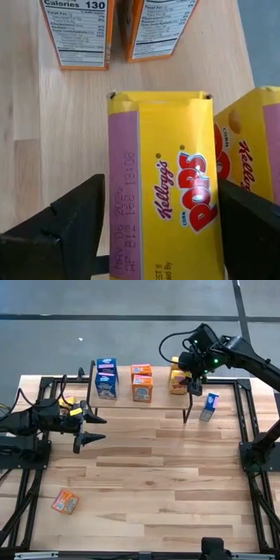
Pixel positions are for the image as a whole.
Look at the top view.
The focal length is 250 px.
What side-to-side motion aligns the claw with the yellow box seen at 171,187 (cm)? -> right 0.2 cm
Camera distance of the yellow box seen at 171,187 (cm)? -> 8.5 cm
